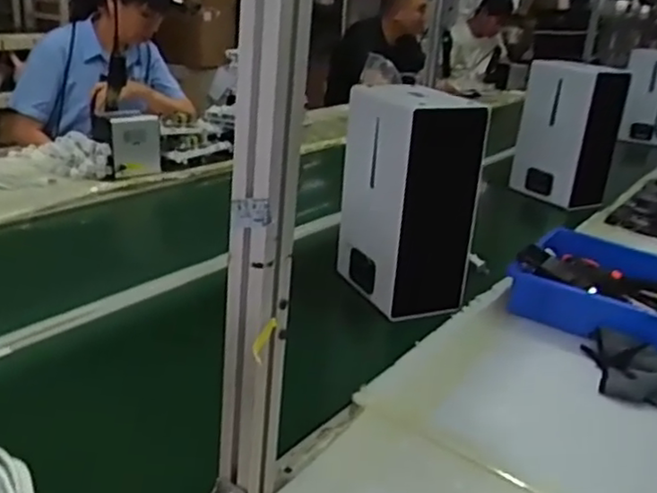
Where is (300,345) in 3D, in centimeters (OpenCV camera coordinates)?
(-5.4, 19.3, 132.9)

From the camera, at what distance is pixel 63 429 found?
0.89 metres

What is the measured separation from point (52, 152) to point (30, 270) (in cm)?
48.7

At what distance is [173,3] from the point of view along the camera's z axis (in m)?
2.00

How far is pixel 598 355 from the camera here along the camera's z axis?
1.05 m

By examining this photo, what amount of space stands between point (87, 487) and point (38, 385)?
14.8 centimetres

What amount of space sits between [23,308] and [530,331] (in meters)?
0.92

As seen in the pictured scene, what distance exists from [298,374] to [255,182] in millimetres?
843

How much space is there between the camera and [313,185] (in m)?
2.20

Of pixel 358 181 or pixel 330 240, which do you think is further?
pixel 330 240

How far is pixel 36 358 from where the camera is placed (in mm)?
912

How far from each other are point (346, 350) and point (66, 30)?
4.138ft

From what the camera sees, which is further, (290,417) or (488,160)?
(488,160)

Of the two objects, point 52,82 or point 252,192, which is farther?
point 52,82

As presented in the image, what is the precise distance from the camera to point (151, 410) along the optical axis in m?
0.89

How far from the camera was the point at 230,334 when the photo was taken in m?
0.62

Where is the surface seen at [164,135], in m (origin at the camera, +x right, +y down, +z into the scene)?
(-0.416, -0.281, 1.731)

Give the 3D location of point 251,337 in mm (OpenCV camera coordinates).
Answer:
(-68, 80, 603)

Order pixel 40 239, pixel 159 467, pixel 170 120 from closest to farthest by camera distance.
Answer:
pixel 159 467
pixel 40 239
pixel 170 120

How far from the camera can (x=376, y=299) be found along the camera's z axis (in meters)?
1.14

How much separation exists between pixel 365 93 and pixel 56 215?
70.6 cm

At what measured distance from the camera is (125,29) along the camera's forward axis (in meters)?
1.95

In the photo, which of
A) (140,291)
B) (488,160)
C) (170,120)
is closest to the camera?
(140,291)
